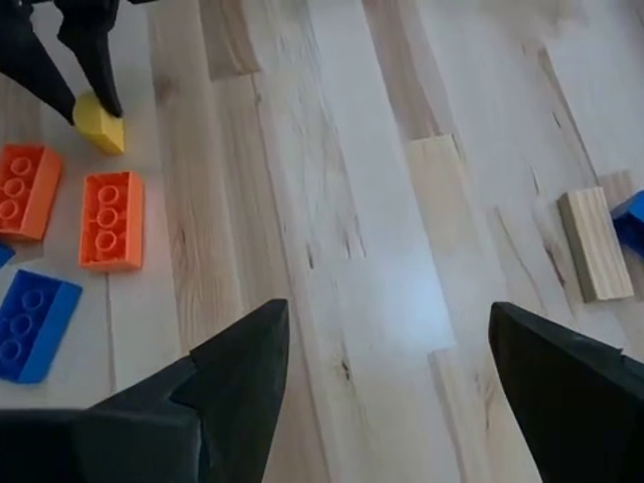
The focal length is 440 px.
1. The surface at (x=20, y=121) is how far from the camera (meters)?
0.345 meters
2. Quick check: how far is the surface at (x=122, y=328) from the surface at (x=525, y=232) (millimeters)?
279 millimeters
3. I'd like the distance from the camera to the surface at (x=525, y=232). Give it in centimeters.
29.1 centimeters
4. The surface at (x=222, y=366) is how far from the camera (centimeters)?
7.0 centimeters
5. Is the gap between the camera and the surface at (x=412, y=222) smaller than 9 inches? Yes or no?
No
